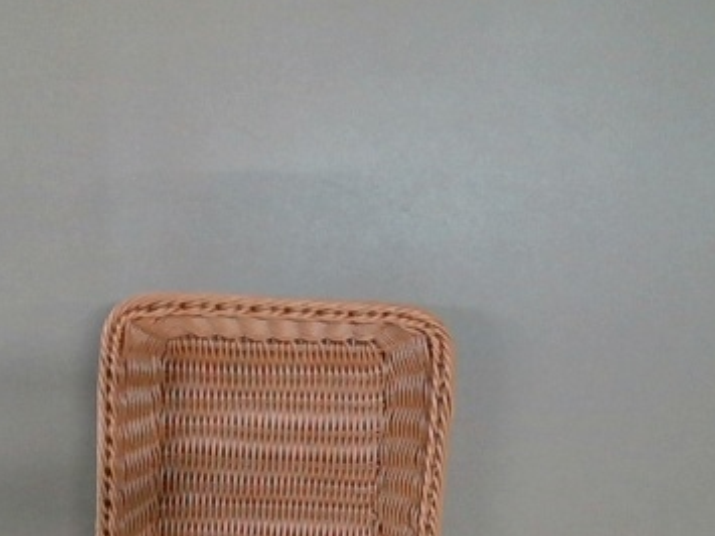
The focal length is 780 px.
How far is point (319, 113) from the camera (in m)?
0.57
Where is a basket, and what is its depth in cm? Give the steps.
Location: (274, 430)
Opposite edges: (100, 524), (438, 532)
Size in the image = √((438 − 100)² + (532 − 524)²) = 338 px
Actual size ≈ 23.8 cm
Distance from the camera = focal length × actual size ÷ size in the image = 780 × 23.8 ÷ 338 = 54.9 cm
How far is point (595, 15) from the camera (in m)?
0.56
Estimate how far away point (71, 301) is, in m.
0.58
